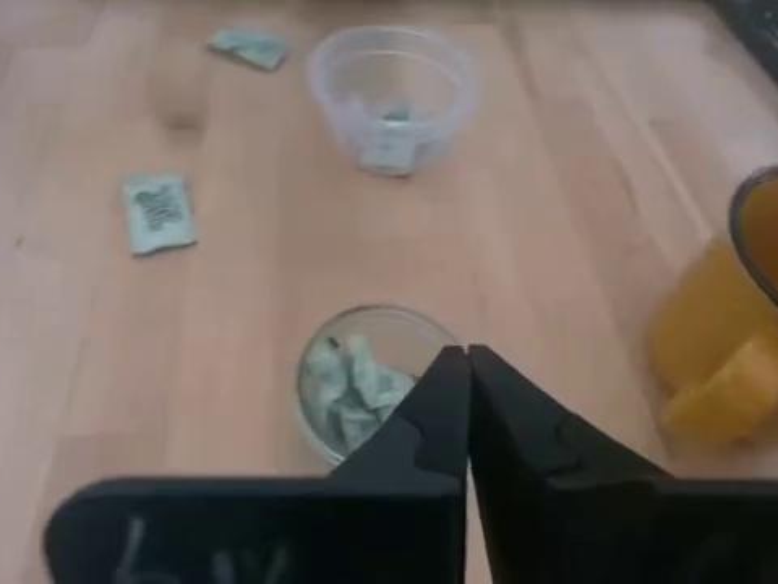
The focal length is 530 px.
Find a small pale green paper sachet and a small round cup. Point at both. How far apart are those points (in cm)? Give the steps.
Small pale green paper sachet: at (161, 221), depth ≈ 29.6 cm
Small round cup: at (406, 338), depth ≈ 22.3 cm
Gap across the image ≈ 15.1 cm
Depth gap = 29.6 − 22.3 = 7.3 cm
Total distance = √(gap across the image² + depth gap²) = √(15.1² + 7.3²) = 16.8 cm
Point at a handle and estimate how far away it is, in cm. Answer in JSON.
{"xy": [715, 411], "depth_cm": 20.4}
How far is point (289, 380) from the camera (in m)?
0.251
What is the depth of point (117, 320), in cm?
26.0
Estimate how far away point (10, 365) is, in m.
0.241
